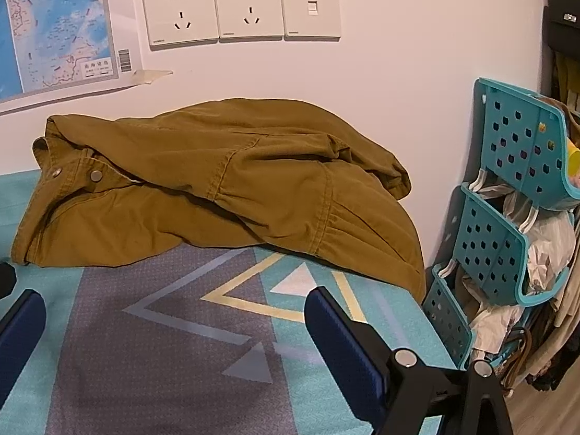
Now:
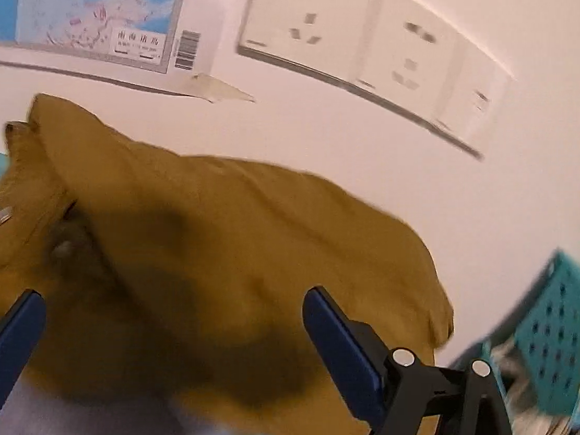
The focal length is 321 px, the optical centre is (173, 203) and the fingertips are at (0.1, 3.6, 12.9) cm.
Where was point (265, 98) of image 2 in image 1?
[177, 68]
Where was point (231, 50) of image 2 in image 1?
[147, 51]
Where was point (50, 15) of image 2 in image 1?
[40, 70]
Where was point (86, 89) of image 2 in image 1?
[76, 105]
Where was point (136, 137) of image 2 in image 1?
[114, 120]
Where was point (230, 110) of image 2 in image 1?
[161, 84]
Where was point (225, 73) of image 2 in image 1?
[150, 64]
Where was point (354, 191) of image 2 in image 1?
[254, 97]
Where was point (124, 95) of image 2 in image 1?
[99, 99]
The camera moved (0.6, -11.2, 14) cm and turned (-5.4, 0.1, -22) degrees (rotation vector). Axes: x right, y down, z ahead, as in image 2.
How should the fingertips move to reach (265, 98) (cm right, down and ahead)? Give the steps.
In image 1: (177, 68)
Lens distortion: too large to triangulate
Estimated depth ≈ 21.6 cm
Right of the camera ≈ 6.6 cm
Down from the camera ≈ -7.6 cm
From the fingertips = (right, down, depth) − fingertips = (6.6, -7.6, 21.6) − (0.1, 3.6, 12.9) = (6.5, -11.2, 8.7) cm
Between the fingers? no
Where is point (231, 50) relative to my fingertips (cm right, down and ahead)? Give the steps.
In image 1: (147, 51)
Lens distortion: too large to triangulate
Estimated depth ≈ 20.5 cm
Right of the camera ≈ 4.0 cm
Down from the camera ≈ -10.8 cm
From the fingertips = (right, down, depth) − fingertips = (4.0, -10.8, 20.5) − (0.1, 3.6, 12.9) = (3.9, -14.4, 7.6) cm
Between the fingers? no
